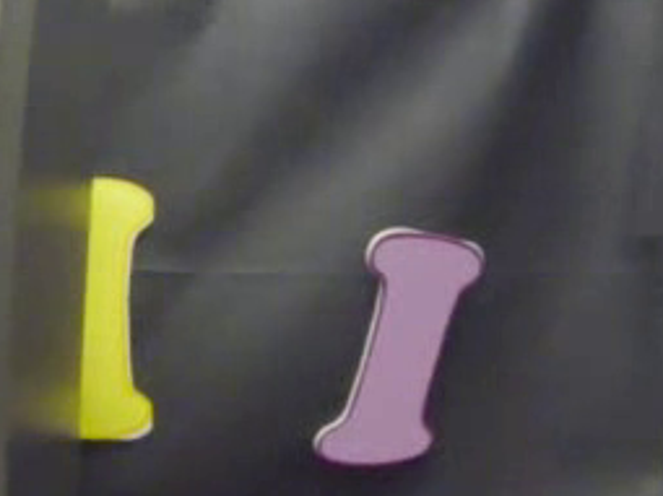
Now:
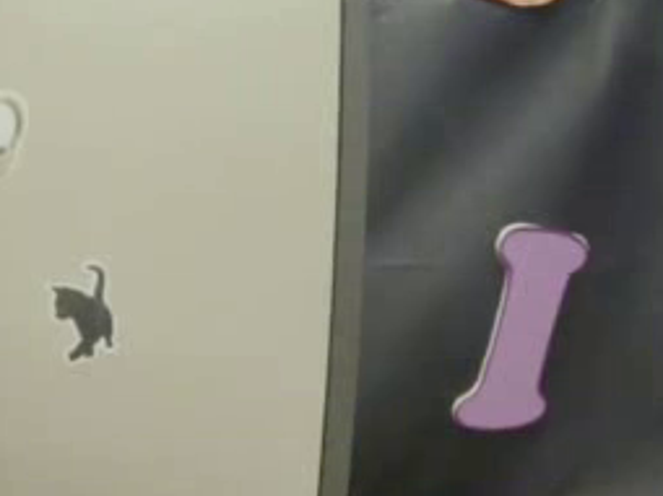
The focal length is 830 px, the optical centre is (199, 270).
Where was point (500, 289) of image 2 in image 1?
[373, 303]
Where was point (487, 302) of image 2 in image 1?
[358, 318]
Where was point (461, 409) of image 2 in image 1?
[325, 440]
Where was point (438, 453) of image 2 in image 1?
[297, 490]
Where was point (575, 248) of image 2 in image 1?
[468, 258]
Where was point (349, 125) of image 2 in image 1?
[1, 92]
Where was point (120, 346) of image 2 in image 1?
out of view
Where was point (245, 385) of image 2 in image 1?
out of view
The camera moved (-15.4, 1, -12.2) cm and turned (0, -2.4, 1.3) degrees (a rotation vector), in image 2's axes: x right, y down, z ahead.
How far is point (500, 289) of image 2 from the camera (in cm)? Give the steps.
In image 1: (373, 303)
Lens distortion: too large to triangulate
Depth by eye ~ 99.6 cm
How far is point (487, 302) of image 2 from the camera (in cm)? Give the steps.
In image 1: (358, 318)
Lens distortion: too large to triangulate
Depth by eye ~ 99.7 cm
